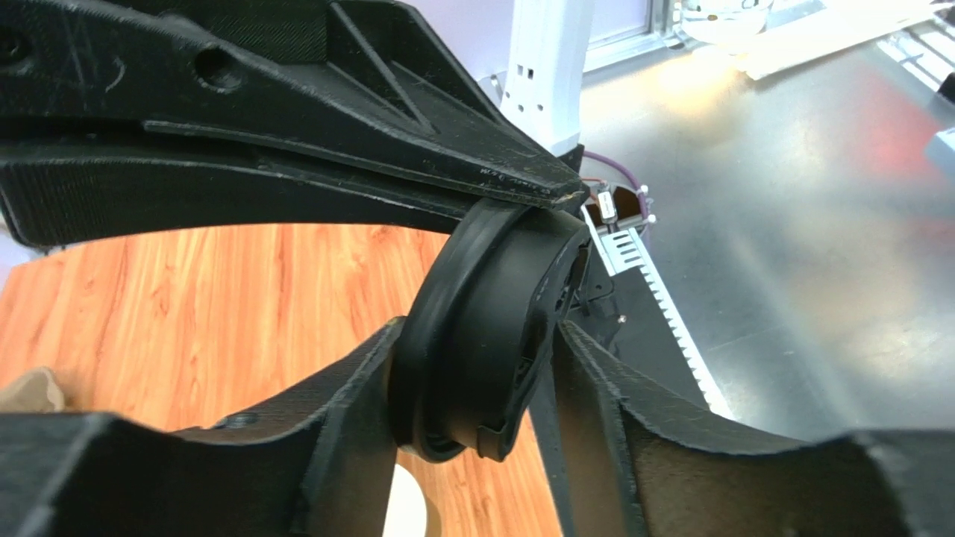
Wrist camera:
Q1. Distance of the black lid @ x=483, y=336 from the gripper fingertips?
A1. 4.0 cm

